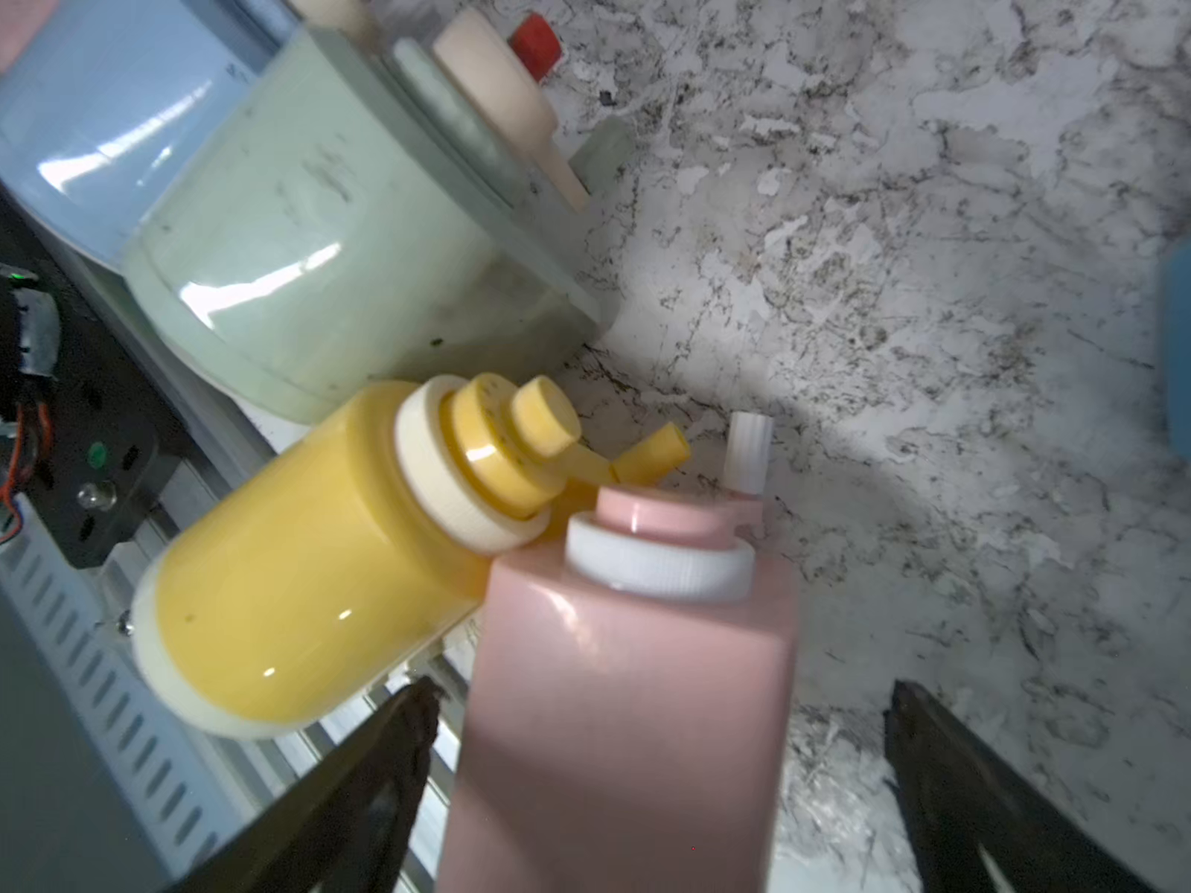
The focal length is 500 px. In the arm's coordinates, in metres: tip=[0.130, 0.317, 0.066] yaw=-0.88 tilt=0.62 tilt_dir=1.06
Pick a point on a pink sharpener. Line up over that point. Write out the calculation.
Pink sharpener: pixel (621, 734)
Spot straight below the gripper: (664, 718)
Error right in the picture ≈ -0.003 m
Error up in the picture ≈ 0.005 m, after correcting for the viewing angle (in raw pixels, the point is below the landing spot)
Picture right, in the arm's axes = (cos(yaw), sin(yaw)) = (cos(-0.88), sin(-0.88)) = (0.637, -0.771)
Picture up, in the arm's axes = (-sin(yaw), cos(yaw)) = (0.771, 0.637)
Move = error right * picture right + error up * picture up = -0.003 * (0.637, -0.771) + 0.005 * (0.771, 0.637) = (0.002, 0.005) m
New position = tip + move = (0.130, 0.317) + (0.002, 0.005) = (0.132, 0.322) m
Distance to move = sqrt(0.002^2 + 0.005^2) = 0.005 m
Already lined up (within 0.02 m)? 0.005 < 0.02, so yes
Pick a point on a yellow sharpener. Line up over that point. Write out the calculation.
Yellow sharpener: pixel (297, 556)
Spot straight below the gripper: (664, 718)
Error right in the picture ≈ -0.055 m
Error up in the picture ≈ 0.029 m
Picture right, in the arm's axes = (cos(yaw), sin(yaw)) = (cos(-0.88), sin(-0.88)) = (0.637, -0.771)
Picture up, in the arm's axes = (-sin(yaw), cos(yaw)) = (0.771, 0.637)
Move = error right * picture right + error up * picture up = -0.055 * (0.637, -0.771) + 0.029 * (0.771, 0.637) = (-0.013, 0.061) m
New position = tip + move = (0.130, 0.317) + (-0.013, 0.061) = (0.117, 0.378) m
Distance to move = sqrt((-0.013)^2 + 0.061^2) = 0.062 m
Already lined up (within 0.02 m)? 0.062 >= 0.02, so no
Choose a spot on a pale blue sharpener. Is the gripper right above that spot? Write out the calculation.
Pale blue sharpener: pixel (96, 117)
Spot straight below the gripper: (664, 718)
Error right in the picture ≈ -0.113 m
Error up in the picture ≈ 0.109 m
Picture right, in the arm's axes = (cos(yaw), sin(yaw)) = (cos(-0.88), sin(-0.88)) = (0.637, -0.771)
Picture up, in the arm's axes = (-sin(yaw), cos(yaw)) = (0.771, 0.637)
Move = error right * picture right + error up * picture up = -0.113 * (0.637, -0.771) + 0.109 * (0.771, 0.637) = (0.012, 0.157) m
New position = tip + move = (0.130, 0.317) + (0.012, 0.157) = (0.142, 0.474) m
Distance to move = sqrt(0.012^2 + 0.157^2) = 0.157 m
Lined up (within 0.02 m)? 0.157 >= 0.02, so no
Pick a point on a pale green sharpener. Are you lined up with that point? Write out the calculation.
Pale green sharpener: pixel (312, 247)
Spot straight below the gripper: (664, 718)
Error right in the picture ≈ -0.056 m
Error up in the picture ≈ 0.079 m
Picture right, in the arm's axes = (cos(yaw), sin(yaw)) = (cos(-0.88), sin(-0.88)) = (0.637, -0.771)
Picture up, in the arm's axes = (-sin(yaw), cos(yaw)) = (0.771, 0.637)
Move = error right * picture right + error up * picture up = -0.056 * (0.637, -0.771) + 0.079 * (0.771, 0.637) = (0.025, 0.093) m
New position = tip + move = (0.130, 0.317) + (0.025, 0.093) = (0.155, 0.410) m
Distance to move = sqrt(0.025^2 + 0.093^2) = 0.096 m
Lined up (within 0.02 m)? 0.096 >= 0.02, so no
